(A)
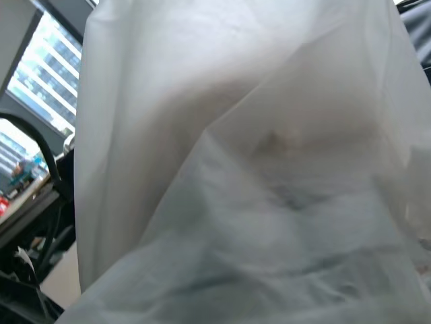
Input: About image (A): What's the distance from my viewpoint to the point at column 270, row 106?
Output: Around 0.095 m.
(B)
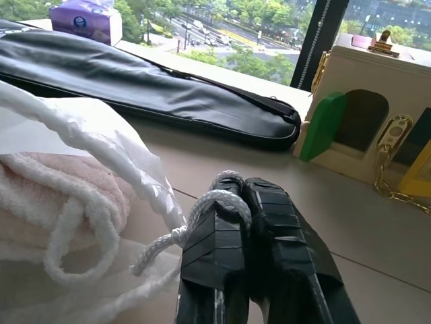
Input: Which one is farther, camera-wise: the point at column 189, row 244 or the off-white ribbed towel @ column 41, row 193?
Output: The off-white ribbed towel @ column 41, row 193.
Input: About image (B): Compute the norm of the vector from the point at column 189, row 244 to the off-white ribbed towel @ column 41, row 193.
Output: Straight line: 0.099 m.
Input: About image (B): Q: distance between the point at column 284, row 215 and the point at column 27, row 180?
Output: Around 0.121 m.
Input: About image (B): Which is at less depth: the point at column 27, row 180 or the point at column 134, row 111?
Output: That would be the point at column 27, row 180.
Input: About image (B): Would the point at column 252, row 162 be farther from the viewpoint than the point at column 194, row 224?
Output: yes
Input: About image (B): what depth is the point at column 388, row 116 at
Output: 0.253 m.
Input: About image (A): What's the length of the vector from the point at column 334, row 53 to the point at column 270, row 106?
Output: It's about 0.036 m.
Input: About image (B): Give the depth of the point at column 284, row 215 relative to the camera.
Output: Looks like 0.068 m.
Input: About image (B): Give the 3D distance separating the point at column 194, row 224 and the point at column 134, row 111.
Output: Somewhere around 0.264 m.
